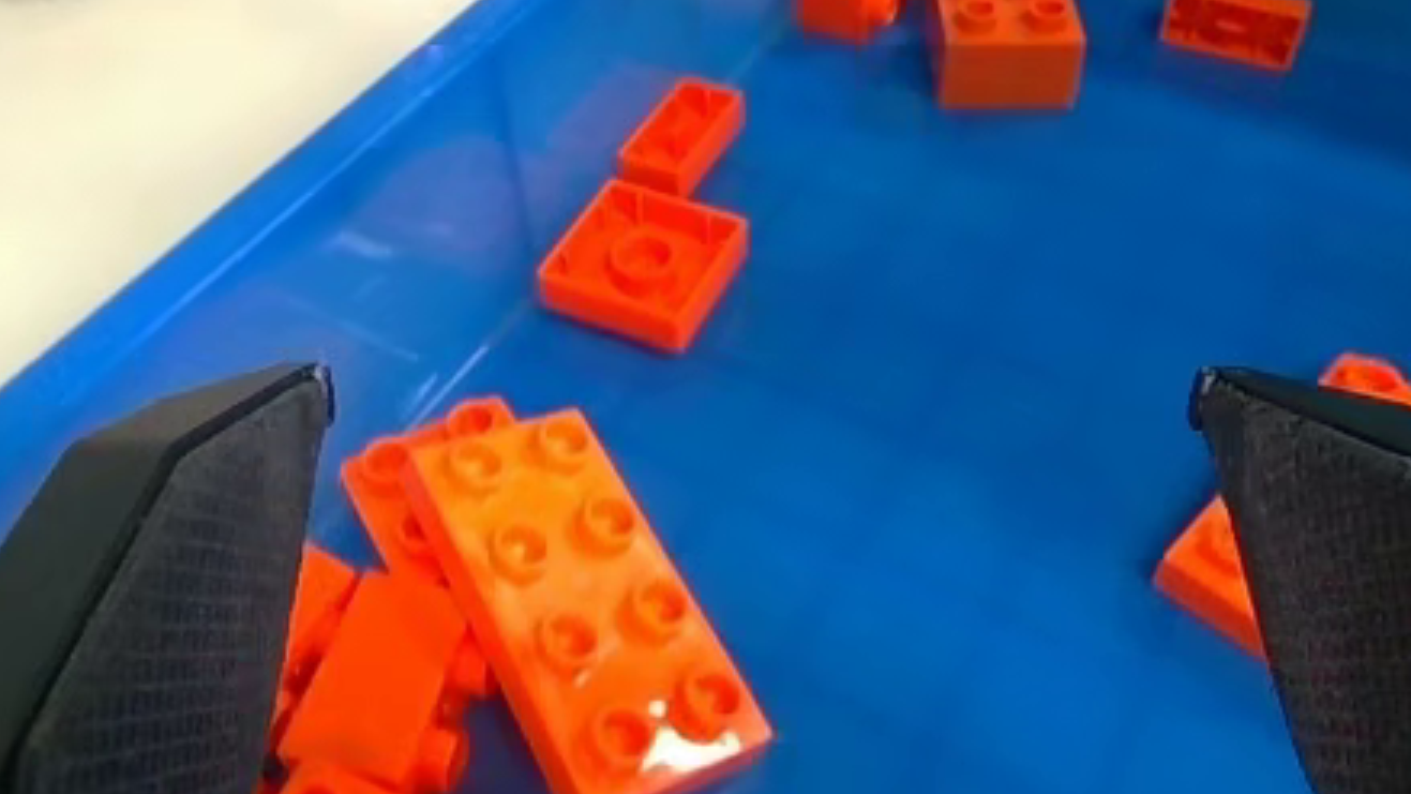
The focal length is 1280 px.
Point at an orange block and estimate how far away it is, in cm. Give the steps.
Pixel: (625, 689)
Edges: (487, 655), (669, 566)
Apparent span = sqrt((669 - 487)^2 + (655 - 566)^2) = 203 px
Actual span: about 3.0 cm
Distance = focal length * actual span / apparent span = 1280 * 3.0 / 203 = 18.9 cm
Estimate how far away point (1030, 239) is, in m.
0.257
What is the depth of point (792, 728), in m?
0.187
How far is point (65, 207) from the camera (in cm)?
28.4
